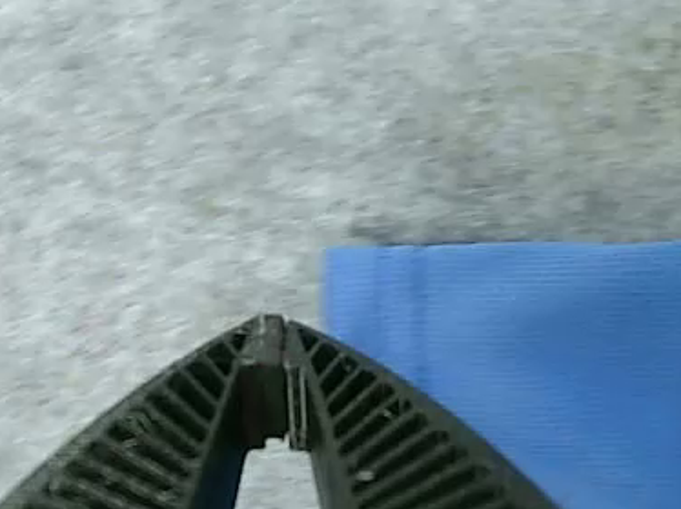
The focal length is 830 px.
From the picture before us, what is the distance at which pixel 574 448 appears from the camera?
163mm

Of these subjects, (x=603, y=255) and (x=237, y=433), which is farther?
(x=603, y=255)

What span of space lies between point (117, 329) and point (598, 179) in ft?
0.34

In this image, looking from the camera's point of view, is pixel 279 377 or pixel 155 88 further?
pixel 155 88

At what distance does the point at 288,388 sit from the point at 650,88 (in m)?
0.09

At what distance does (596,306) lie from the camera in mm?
158

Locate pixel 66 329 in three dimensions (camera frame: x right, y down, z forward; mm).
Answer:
(-59, 16, 180)

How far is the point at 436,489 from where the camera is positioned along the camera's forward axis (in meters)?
0.09

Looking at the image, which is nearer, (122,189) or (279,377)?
(279,377)

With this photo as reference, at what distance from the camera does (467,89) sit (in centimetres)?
16.1

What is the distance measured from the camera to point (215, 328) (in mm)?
177

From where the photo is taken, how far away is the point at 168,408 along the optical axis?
106mm

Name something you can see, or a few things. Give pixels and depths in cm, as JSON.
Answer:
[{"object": "blue shirt", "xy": [632, 419], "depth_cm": 16.1}]

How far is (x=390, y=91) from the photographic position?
0.532 feet

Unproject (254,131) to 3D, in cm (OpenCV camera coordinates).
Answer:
(-1.8, -2.5, 16.7)

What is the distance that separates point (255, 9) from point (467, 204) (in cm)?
5.7

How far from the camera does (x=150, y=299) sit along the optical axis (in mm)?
177

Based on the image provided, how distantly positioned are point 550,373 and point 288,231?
0.06 metres
